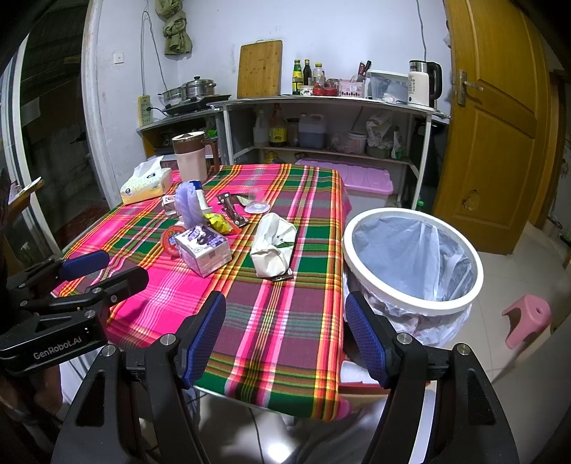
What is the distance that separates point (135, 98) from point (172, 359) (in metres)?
1.716

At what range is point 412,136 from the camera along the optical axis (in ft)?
3.502

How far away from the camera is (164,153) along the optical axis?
1328mm

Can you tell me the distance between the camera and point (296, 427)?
457mm

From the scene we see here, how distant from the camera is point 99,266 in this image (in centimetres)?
15.6

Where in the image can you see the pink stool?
(527, 320)

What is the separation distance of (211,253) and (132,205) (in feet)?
1.310

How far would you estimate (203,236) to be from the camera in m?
0.290

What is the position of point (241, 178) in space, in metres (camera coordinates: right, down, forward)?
(-0.111, -0.163, 0.557)

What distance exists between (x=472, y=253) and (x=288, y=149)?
121.4 cm

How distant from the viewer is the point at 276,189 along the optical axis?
48.6 centimetres

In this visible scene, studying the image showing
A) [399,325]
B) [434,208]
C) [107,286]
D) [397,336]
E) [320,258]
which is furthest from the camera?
[434,208]

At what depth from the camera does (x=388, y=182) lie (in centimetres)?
98.7

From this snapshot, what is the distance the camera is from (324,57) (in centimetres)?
100.8

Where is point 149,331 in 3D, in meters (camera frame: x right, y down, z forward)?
(-0.155, 0.105, 0.203)

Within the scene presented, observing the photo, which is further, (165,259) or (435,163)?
(435,163)

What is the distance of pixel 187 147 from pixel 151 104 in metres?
1.263

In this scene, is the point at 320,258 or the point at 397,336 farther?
the point at 320,258
